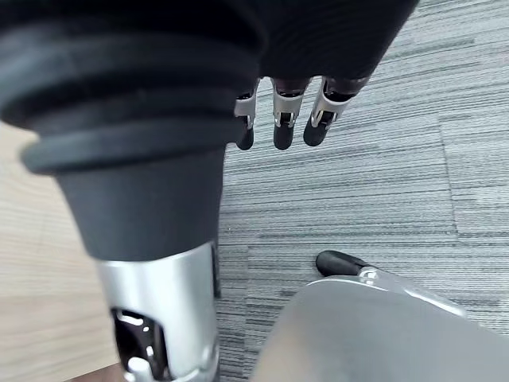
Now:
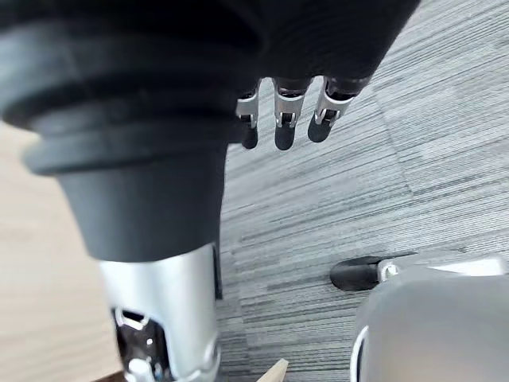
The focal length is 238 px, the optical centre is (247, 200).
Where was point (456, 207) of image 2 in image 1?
[498, 259]
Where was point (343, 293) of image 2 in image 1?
hidden
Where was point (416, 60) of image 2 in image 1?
[488, 103]
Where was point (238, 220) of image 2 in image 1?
[262, 216]
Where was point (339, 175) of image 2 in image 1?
[385, 196]
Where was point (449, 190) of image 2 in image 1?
[496, 241]
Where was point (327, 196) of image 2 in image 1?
[366, 215]
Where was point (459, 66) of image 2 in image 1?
out of view
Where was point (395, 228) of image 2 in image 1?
[433, 264]
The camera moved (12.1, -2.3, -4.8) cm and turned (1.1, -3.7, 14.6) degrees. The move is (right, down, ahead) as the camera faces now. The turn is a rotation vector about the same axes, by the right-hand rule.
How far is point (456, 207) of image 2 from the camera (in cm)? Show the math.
In image 1: (498, 259)
Lens distortion: too large to triangulate
Estimated depth: about 47.4 cm
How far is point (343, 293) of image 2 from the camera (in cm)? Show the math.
In image 1: hidden, so can't triangulate
Estimated depth: about 54.0 cm
